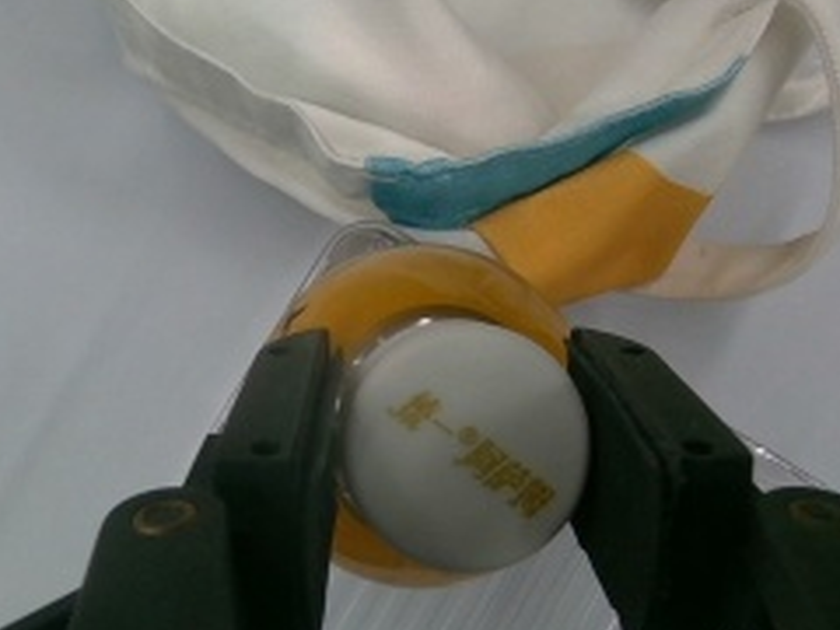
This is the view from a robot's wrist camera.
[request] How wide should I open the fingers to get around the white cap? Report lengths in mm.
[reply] Roughly 29 millimetres
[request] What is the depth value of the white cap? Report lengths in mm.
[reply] Roughly 90 millimetres
